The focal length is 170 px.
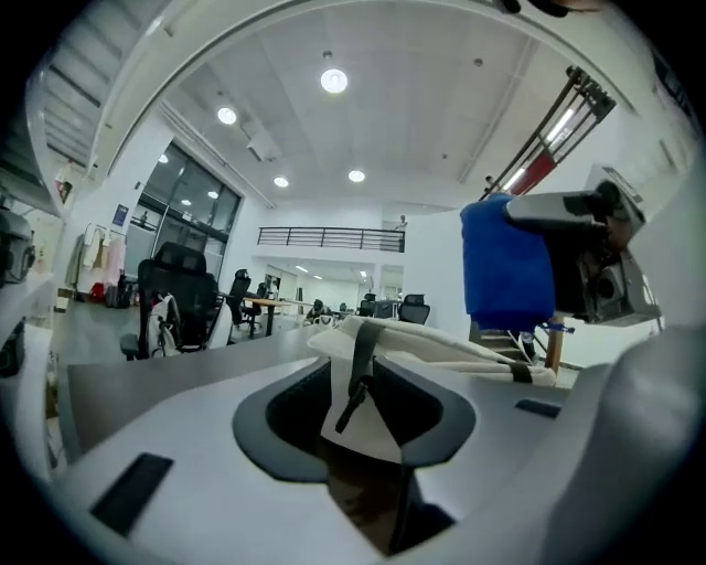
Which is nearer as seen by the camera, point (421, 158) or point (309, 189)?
point (421, 158)

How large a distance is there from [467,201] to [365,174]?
4035 mm

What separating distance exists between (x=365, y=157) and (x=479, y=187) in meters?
4.636

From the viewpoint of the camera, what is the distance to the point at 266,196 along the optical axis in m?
6.133

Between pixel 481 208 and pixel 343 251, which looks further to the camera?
pixel 343 251

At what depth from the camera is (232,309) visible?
6.562 ft

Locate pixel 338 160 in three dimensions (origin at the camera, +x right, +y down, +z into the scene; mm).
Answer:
(-521, -4024, 5030)

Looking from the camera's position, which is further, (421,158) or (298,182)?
(298,182)

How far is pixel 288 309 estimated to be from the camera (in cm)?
631.9

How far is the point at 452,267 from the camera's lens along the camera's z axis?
174.5 cm

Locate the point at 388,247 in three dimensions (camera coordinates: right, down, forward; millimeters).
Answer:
(1246, -1033, 5691)

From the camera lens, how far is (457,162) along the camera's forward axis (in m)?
4.511

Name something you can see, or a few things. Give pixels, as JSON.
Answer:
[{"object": "cloth", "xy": [509, 258]}, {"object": "backpack", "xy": [442, 343]}]

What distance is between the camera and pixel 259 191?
5.635m

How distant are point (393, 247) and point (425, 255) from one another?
123.78 inches

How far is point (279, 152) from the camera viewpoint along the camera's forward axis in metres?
4.493

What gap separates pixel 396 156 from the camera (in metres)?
4.714

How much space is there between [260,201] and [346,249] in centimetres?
423.0
